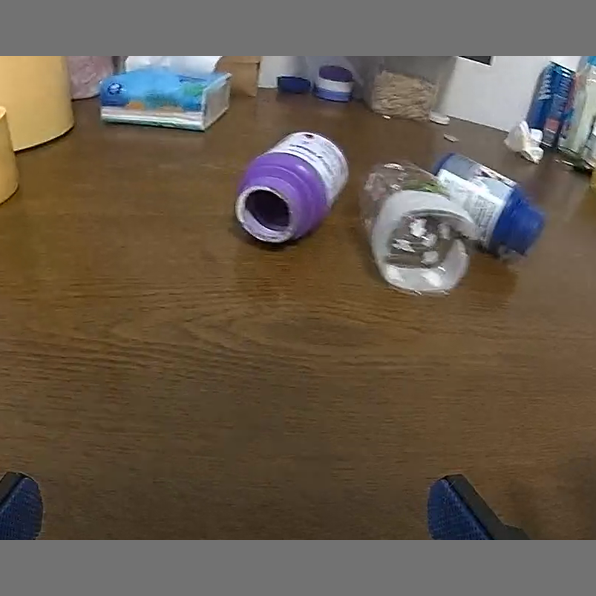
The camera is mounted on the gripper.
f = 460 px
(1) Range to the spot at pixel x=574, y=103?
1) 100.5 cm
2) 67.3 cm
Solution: 2) 67.3 cm
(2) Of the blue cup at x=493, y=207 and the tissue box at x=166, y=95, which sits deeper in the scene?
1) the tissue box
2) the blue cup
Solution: 1) the tissue box
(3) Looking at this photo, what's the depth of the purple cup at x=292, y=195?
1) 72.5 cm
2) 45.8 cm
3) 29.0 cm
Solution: 3) 29.0 cm
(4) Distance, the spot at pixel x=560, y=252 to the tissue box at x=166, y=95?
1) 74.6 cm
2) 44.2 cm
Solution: 2) 44.2 cm
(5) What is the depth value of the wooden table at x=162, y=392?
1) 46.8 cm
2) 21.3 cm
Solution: 2) 21.3 cm
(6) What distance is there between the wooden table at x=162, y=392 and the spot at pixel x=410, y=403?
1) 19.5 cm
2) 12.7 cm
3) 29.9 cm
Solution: 2) 12.7 cm
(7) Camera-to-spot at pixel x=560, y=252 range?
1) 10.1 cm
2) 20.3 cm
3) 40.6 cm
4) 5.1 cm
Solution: 3) 40.6 cm
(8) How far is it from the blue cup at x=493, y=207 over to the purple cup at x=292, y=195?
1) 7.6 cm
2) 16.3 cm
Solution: 2) 16.3 cm
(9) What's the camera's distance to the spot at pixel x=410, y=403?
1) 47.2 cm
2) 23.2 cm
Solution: 2) 23.2 cm
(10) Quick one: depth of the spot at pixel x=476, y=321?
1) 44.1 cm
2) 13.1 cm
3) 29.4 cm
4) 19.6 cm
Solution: 3) 29.4 cm
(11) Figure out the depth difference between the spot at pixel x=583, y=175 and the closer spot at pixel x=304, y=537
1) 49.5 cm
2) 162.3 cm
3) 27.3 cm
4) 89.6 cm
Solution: 1) 49.5 cm
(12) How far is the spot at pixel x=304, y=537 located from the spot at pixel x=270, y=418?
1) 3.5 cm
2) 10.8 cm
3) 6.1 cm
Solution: 3) 6.1 cm
